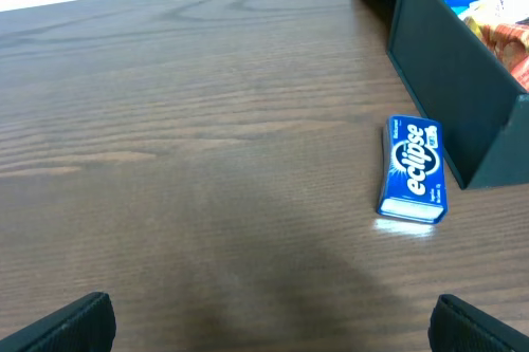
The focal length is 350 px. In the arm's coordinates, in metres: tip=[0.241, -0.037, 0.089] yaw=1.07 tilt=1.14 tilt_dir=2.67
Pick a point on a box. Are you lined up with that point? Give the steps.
Box: pixel (524, 136)
Spot straight below the gripper: below the picture
Offset right in the picture ≈ 0.146 m
Offset up in the picture ≈ 0.115 m
Picture right, in the arm's axes = (cos(yaw), sin(yaw)) = (cos(1.07), sin(1.07)) = (0.480, 0.877)
Picture up, in the arm's axes = (-sin(yaw), cos(yaw)) = (-0.877, 0.480)
Move = offset right × picture right + offset up × picture up = 0.146 × (0.480, 0.877) + 0.115 × (-0.877, 0.480) = (-0.031, 0.183) m
Target = tip + move = (0.241, -0.037) + (-0.031, 0.183) = (0.210, 0.146) m
Length of the move = √((-0.031)² + 0.183²) = 0.186 m
Lined up (within 0.02 m)? 0.186 ≥ 0.02, so no
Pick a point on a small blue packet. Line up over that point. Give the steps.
Small blue packet: pixel (413, 197)
Spot straight below the gripper: below the picture
Offset right in the picture ≈ 0.084 m
Offset up in the picture ≈ 0.096 m
Picture right, in the arm's axes = (cos(yaw), sin(yaw)) = (cos(1.07), sin(1.07)) = (0.480, 0.877)
Picture up, in the arm's axes = (-sin(yaw), cos(yaw)) = (-0.877, 0.480)
Move = offset right × picture right + offset up × picture up = 0.084 × (0.480, 0.877) + 0.096 × (-0.877, 0.480) = (-0.044, 0.120) m
Target = tip + move = (0.241, -0.037) + (-0.044, 0.120) = (0.197, 0.083) m
Length of the move = √((-0.044)² + 0.120²) = 0.128 m
Lined up before moving (within 0.02 m)? 0.128 ≥ 0.02, so no
